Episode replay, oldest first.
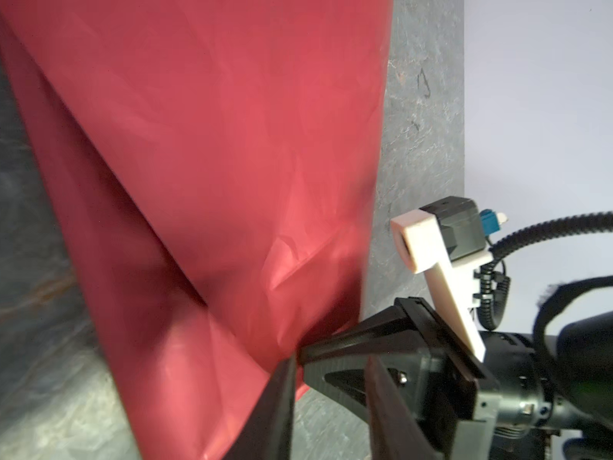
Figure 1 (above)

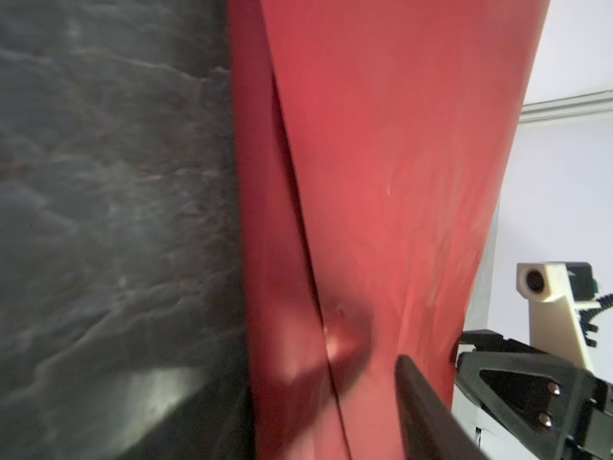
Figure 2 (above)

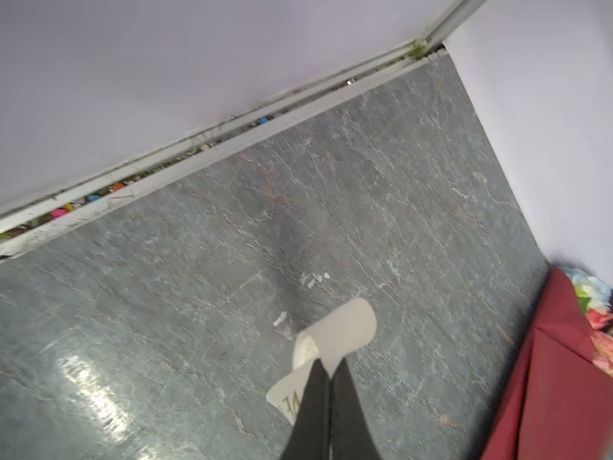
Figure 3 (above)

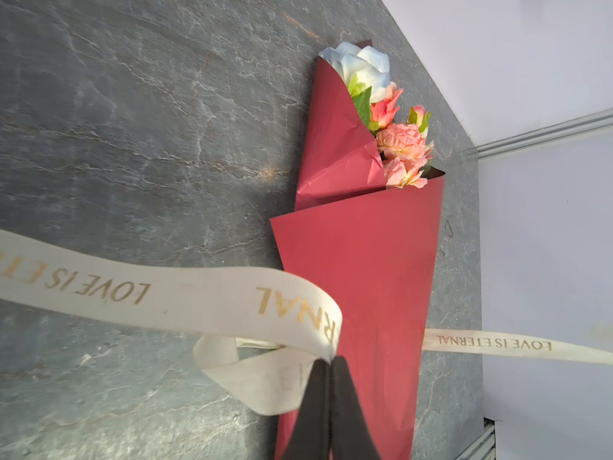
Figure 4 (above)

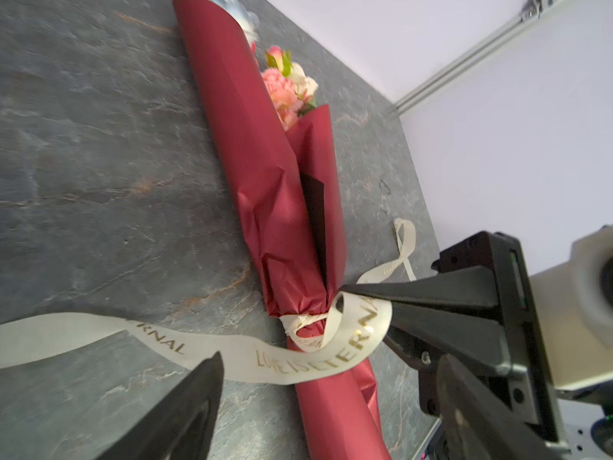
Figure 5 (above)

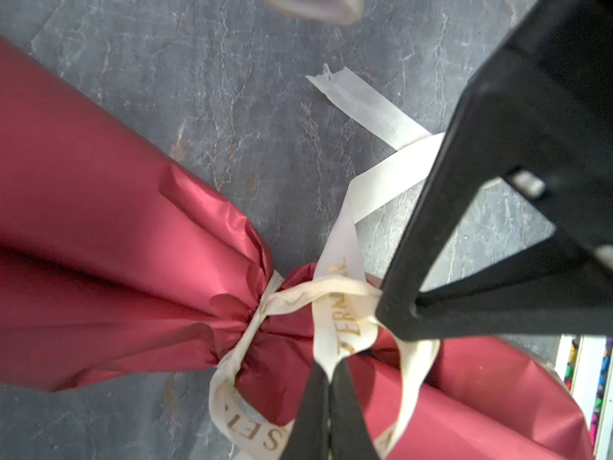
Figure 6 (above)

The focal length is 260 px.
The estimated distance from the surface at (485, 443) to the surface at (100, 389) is 21 centimeters.
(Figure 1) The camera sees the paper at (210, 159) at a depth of 11 centimeters.
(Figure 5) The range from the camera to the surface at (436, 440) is 40 centimeters.
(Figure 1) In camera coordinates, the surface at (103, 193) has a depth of 10 centimeters.
